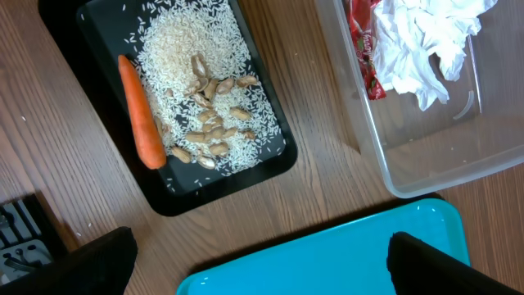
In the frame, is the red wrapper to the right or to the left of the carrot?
right
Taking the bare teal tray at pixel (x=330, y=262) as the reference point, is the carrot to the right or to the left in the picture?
left
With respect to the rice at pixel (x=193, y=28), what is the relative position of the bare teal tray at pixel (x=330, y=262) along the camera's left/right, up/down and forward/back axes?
right by 17.5 cm, then down by 30.0 cm, then forward by 8.7 cm
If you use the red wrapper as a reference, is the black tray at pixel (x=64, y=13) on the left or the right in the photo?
left
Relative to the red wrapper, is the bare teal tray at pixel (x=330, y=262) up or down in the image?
down
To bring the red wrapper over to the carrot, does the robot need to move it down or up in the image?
down
